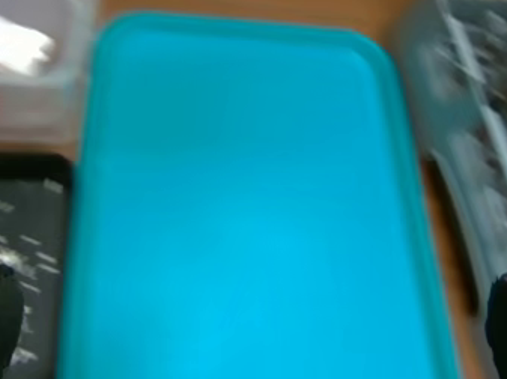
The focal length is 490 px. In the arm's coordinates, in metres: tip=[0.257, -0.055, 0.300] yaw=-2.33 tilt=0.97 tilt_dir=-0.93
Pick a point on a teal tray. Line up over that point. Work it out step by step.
Teal tray: at (253, 275)
Where the gripper would land: (154, 358)
Error right in the image ≈ 0.074 m
Error up in the image ≈ 0.062 m
Image right, in the arm's axes = (cos(yaw), sin(yaw)) = (cos(-2.33), sin(-2.33)) = (-0.688, -0.725)
Image up, in the arm's axes = (-sin(yaw), cos(yaw)) = (0.725, -0.688)
Move = error right * image right + error up * image up = 0.074 * (-0.688, -0.725) + 0.062 * (0.725, -0.688) = (-0.006, -0.096) m
Goal = tip + move = (0.257, -0.055) + (-0.006, -0.096) = (0.251, -0.151) m
Length of the move = sqrt((-0.006)^2 + (-0.096)^2) = 0.096 m
Lined up already (within 0.02 m)? 0.096 >= 0.02, so no
